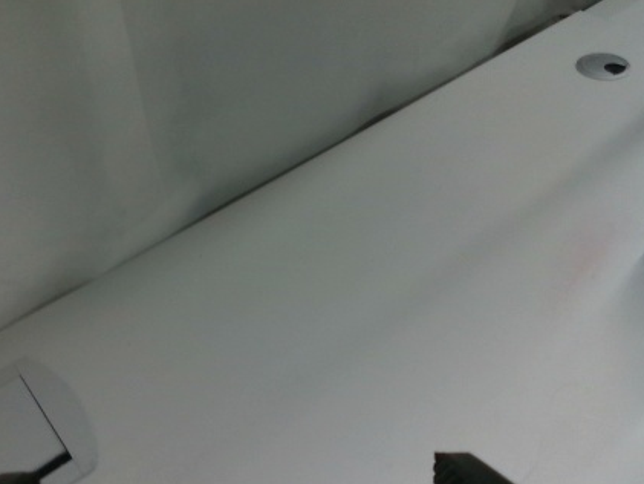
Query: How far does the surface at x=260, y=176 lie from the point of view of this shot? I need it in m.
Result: 0.635 m
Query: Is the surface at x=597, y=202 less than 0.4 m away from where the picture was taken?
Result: No
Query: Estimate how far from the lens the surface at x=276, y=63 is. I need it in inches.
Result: 22.3 in
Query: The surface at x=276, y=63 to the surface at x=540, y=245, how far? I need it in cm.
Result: 25.2 cm
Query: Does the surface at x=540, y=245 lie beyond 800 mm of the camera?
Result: No
